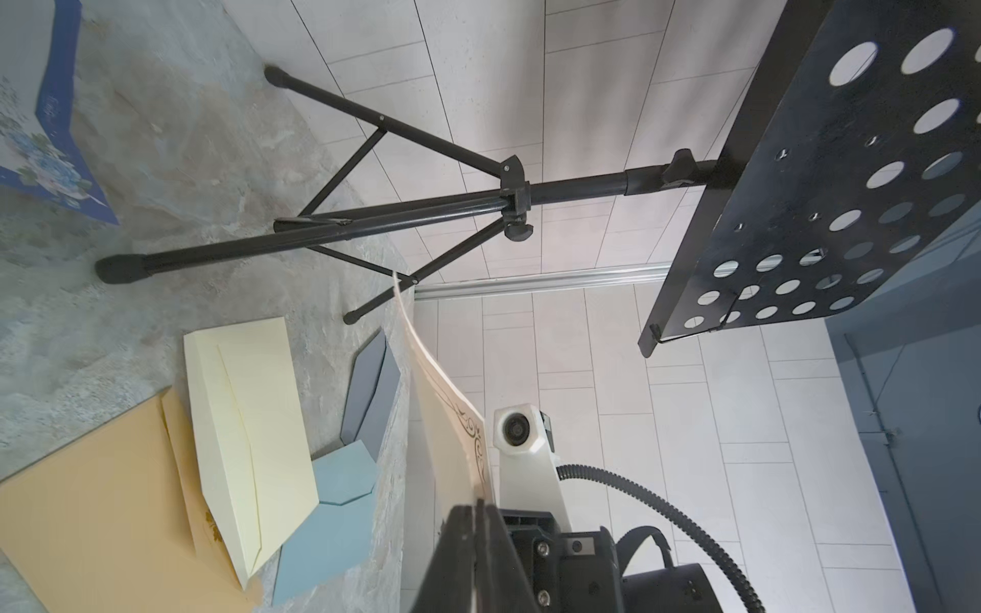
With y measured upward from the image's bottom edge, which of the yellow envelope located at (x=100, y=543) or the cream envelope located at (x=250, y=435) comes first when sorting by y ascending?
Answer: The yellow envelope.
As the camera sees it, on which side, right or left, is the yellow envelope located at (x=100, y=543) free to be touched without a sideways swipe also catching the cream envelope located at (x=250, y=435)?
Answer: Left.
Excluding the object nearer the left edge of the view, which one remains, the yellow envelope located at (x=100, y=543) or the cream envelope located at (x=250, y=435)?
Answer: The cream envelope.
